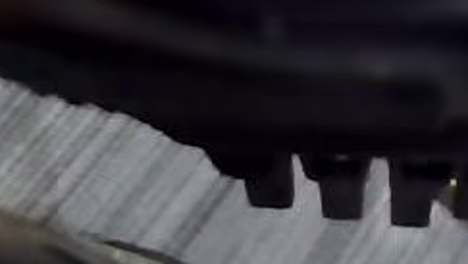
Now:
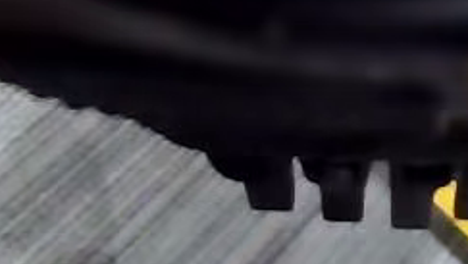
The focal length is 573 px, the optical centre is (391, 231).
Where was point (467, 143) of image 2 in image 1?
on the gripper
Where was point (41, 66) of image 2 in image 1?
on the gripper
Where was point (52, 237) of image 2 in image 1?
out of view
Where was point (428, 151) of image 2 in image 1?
on the gripper
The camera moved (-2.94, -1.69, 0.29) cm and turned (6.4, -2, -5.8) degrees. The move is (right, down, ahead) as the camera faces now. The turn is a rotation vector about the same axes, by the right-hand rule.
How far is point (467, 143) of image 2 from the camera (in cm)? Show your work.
In image 1: it moves with the camera, so can't triangulate
Depth ≈ 6.5 cm
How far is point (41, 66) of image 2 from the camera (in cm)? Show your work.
In image 1: it moves with the camera, so can't triangulate
Depth ≈ 5.2 cm
